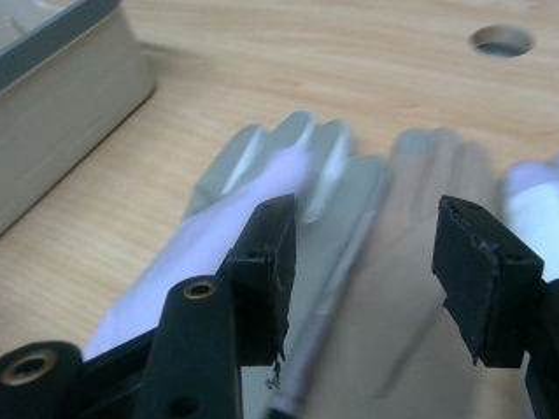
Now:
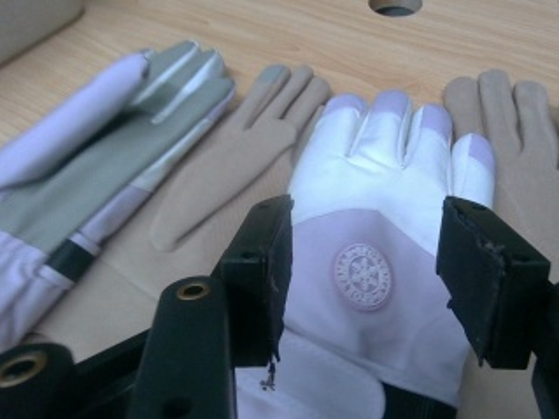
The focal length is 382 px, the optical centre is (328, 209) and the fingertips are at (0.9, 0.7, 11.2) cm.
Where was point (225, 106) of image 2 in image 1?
[383, 191]
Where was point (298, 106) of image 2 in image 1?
[468, 180]
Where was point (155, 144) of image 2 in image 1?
[326, 254]
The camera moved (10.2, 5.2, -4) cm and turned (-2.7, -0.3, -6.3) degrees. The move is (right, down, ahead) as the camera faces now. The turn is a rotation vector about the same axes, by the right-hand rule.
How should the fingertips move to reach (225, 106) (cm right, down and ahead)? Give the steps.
Same point in image 1: (383, 191)
Lens distortion: small
Without the rotation = (383, 191) rotated by (2.7, 0.3, 6.3) degrees = (388, 179)
Parallax in x = 388 - 225 = 163 px
Pixels from centre = 388 - 328 = 60 px
Depth = (focal length * move right - pixels from centre * move ahead) / parallax = (382 * 10.2 - 60 * (-4)) / 163 = (3896.4 - (-240)) / 163 = 4136.4 / 163 = 25.4 cm
Right of the camera = (x - centre x) * depth / focal length = (225 - 328) * 25.4 / 382 = -6.8 cm
Down from the camera = (y - centre y) * depth / focal length = (106 - 209) * 25.4 / 382 = -6.8 cm
From the fingertips = (right, down, depth) - fingertips = (-6.8, -6.8, 25.4) - (0.9, 0.7, 11.2) = (-7.7, -7.5, 14.2) cm
Between the fingers? no
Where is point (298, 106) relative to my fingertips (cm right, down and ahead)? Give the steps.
Same point in image 1: (468, 180)
Lens distortion: small
Without the rotation = (468, 180) rotated by (2.7, 0.3, 6.3) degrees = (474, 178)
Parallax in x = 474 - 298 = 176 px
Pixels from centre = 474 - 328 = 146 px
Depth = (focal length * move right - pixels from centre * move ahead) / parallax = (382 * 10.2 - 146 * (-4)) / 176 = (3896.4 - (-584)) / 176 = 4480.4 / 176 = 25.5 cm
Right of the camera = (x - centre x) * depth / focal length = (298 - 328) * 25.5 / 382 = -2.0 cm
Down from the camera = (y - centre y) * depth / focal length = (106 - 209) * 25.5 / 382 = -6.9 cm
From the fingertips = (right, down, depth) - fingertips = (-2.0, -6.9, 25.5) - (0.9, 0.7, 11.2) = (-2.9, -7.6, 14.3) cm
Between the fingers? no
